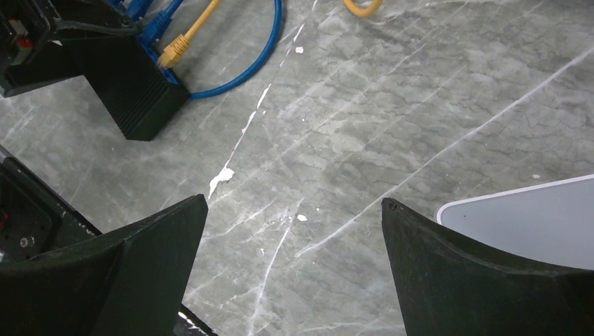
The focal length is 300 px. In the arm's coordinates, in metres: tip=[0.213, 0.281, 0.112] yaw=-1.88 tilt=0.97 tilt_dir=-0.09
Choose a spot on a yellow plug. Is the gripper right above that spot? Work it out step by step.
Yellow plug: pixel (174, 52)
Where the gripper would land: (334, 197)
Gap right in the picture ≈ -0.136 m
Gap up in the picture ≈ 0.127 m
Picture right, in the arm's axes = (cos(yaw), sin(yaw)) = (cos(-1.88), sin(-1.88)) = (-0.304, -0.953)
Picture up, in the arm's axes = (-sin(yaw), cos(yaw)) = (0.953, -0.304)
Move = gap right × picture right + gap up × picture up = -0.136 × (-0.304, -0.953) + 0.127 × (0.953, -0.304) = (0.162, 0.091) m
Goal = tip + move = (0.213, 0.281) + (0.162, 0.091) = (0.375, 0.372) m
Length of the move = √(0.162² + 0.091²) = 0.186 m
Lined up (within 0.02 m)? 0.186 ≥ 0.02, so no
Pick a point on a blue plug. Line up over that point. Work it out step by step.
Blue plug: pixel (155, 28)
Where the gripper would land: (334, 197)
Gap right in the picture ≈ -0.157 m
Gap up in the picture ≈ 0.152 m
Picture right, in the arm's axes = (cos(yaw), sin(yaw)) = (cos(-1.88), sin(-1.88)) = (-0.304, -0.953)
Picture up, in the arm's axes = (-sin(yaw), cos(yaw)) = (0.953, -0.304)
Move = gap right × picture right + gap up × picture up = -0.157 × (-0.304, -0.953) + 0.152 × (0.953, -0.304) = (0.193, 0.103) m
Goal = tip + move = (0.213, 0.281) + (0.193, 0.103) = (0.406, 0.384) m
Length of the move = √(0.193² + 0.103²) = 0.219 m
Lined up before the move (within 0.02 m)? 0.219 ≥ 0.02, so no
